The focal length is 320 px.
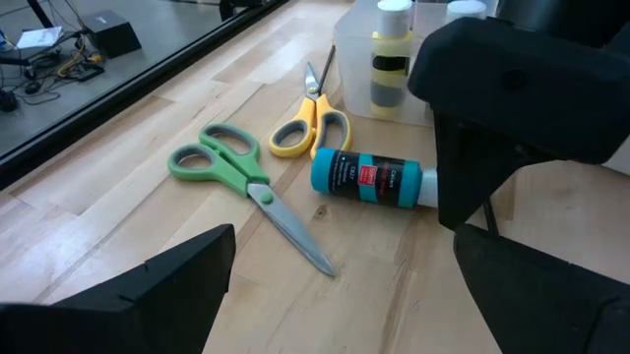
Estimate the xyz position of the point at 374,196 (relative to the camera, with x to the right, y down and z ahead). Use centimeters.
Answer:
(4.0, 1.1, 22.8)

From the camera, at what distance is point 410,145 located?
29.2 cm

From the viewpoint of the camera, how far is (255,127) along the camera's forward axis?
330mm

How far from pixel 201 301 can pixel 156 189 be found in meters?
0.226

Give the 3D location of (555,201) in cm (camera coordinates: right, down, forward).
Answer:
(17.7, 1.5, 23.5)

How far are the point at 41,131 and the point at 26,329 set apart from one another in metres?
0.381

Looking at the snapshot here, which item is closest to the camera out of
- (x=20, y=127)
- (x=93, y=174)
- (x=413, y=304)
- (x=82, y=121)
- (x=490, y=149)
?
(x=490, y=149)

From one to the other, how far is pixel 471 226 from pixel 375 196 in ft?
0.414

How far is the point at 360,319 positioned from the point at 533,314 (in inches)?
5.01

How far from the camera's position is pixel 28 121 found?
2.202m

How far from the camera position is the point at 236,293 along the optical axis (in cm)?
20.5

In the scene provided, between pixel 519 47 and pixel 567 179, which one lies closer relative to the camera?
pixel 519 47

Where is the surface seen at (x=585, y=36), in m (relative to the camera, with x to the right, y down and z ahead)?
(0.110, -0.059, 0.130)

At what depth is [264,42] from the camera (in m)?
0.482

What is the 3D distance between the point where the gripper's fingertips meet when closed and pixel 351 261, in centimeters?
11.2

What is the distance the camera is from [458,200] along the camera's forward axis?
171 mm

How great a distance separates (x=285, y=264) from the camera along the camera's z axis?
0.712 feet

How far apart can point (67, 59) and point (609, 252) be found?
3.805 metres

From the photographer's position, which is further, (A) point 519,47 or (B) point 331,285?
(B) point 331,285

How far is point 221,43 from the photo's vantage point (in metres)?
0.489

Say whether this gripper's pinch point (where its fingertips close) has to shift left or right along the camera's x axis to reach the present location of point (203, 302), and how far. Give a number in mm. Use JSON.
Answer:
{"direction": "left", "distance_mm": 40}

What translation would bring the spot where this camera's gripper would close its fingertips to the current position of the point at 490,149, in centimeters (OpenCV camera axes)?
(7.0, -3.3, 3.8)

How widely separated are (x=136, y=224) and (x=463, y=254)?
0.242 m

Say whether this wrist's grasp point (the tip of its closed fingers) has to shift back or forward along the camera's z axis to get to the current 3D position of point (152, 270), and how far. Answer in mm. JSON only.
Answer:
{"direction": "back", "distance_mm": 39}

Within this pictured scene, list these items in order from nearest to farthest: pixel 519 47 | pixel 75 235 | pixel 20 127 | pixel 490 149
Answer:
pixel 519 47
pixel 490 149
pixel 75 235
pixel 20 127

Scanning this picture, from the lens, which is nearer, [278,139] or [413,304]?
[413,304]

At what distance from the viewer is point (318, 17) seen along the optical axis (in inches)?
21.39
